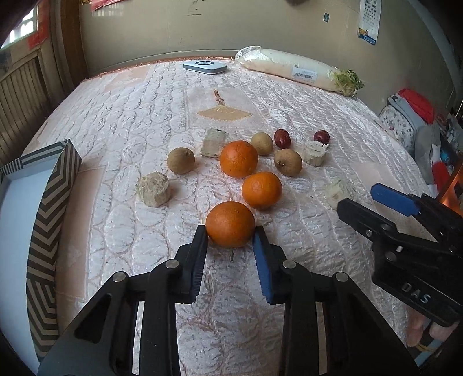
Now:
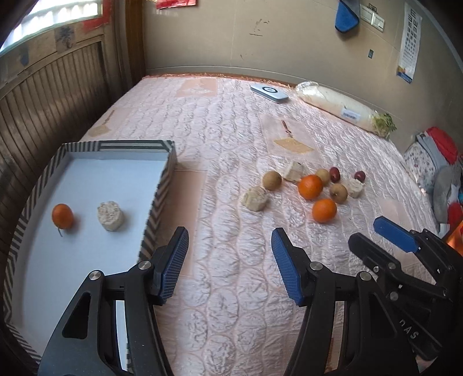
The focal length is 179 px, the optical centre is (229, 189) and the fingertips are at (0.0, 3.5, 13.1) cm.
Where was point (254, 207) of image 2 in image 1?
[151, 202]
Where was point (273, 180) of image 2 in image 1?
[177, 159]
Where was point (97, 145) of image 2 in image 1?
[19, 163]
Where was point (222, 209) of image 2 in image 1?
[116, 210]
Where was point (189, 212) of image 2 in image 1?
[82, 220]
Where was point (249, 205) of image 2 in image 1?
[145, 200]
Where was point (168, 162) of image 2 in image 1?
[60, 165]
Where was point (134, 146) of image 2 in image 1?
[43, 155]
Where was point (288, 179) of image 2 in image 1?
[206, 155]
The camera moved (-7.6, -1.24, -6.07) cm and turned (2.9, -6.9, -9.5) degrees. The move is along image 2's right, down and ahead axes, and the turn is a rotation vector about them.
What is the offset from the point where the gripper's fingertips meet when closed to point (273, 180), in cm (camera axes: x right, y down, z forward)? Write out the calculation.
Match in image 1: (177, 159)
Lens distortion: small
With the camera's turn undone = (177, 159) rotated by (-2.9, 6.9, 9.5) degrees = (205, 163)
Shift in x = 205 - 273 = -68 px
Pixels from centre = 205 - 229 = -24 px
Depth = (focal length * move right - pixels from centre * move ahead) / shift = (179 * (-7.6) - (-24) * (-6.07)) / (-68) = (-1360.4 - 145.68) / (-68) = -1506.08 / (-68) = 22.1 cm
Right of the camera ≈ 5.7 cm
Down from the camera ≈ -1.1 cm
From the fingertips = (right, down, depth) - fingertips = (5.7, -1.1, 22.1) - (0.0, 3.5, 13.1) = (5.7, -4.6, 9.0) cm
Would closing now pinch that exact spot? no
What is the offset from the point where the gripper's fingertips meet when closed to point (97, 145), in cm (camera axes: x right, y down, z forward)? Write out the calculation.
Match in image 1: (19, 163)
Lens distortion: too large to triangulate
Depth ≈ 21.3 cm
Right of the camera ≈ -20.2 cm
Down from the camera ≈ -6.6 cm
From the fingertips = (right, down, depth) - fingertips = (-20.2, -6.6, 21.3) - (0.0, 3.5, 13.1) = (-20.2, -10.1, 8.2) cm
Would closing now pinch that exact spot? no
